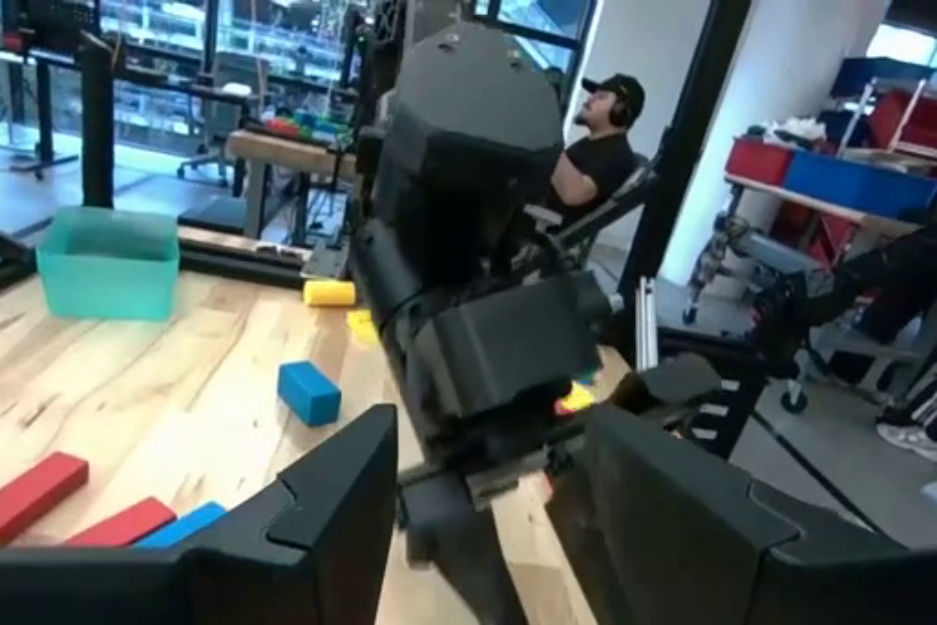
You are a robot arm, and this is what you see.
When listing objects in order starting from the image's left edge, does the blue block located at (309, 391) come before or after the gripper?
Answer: Before.
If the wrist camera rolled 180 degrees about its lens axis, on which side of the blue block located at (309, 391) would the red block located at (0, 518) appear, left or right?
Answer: Right.
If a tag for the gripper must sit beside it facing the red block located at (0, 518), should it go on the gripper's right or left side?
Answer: Left.
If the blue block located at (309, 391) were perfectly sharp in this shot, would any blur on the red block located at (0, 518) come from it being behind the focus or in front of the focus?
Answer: In front of the focus.
